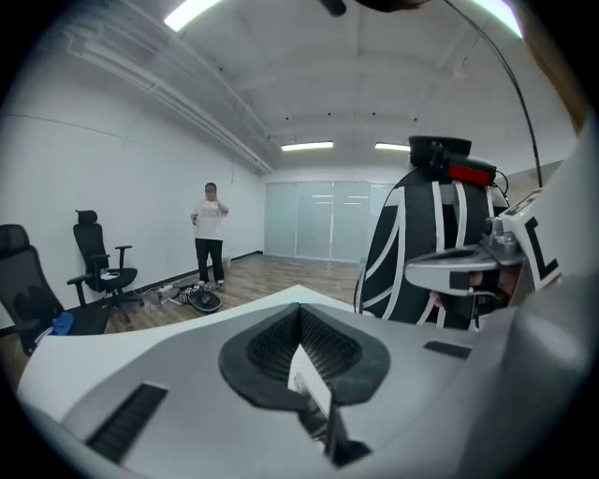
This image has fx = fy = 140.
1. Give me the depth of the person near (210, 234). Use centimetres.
About 196.8 centimetres
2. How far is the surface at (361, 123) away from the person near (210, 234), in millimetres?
About 4443 millimetres
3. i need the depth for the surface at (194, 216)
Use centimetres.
About 188.9 centimetres
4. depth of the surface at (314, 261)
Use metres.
About 4.339 metres
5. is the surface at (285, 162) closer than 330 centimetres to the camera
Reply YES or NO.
NO
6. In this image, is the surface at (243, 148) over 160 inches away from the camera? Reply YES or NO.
NO
